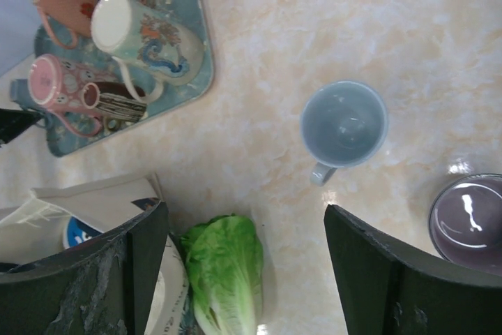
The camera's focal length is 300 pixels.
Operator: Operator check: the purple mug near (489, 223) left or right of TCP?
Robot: Right, I think.
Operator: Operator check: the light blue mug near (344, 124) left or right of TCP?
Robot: Right, I think.
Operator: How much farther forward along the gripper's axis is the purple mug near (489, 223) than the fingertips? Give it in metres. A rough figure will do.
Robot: Around 0.08m to go.
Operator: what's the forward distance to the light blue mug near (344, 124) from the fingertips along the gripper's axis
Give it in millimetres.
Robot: 199mm or so.
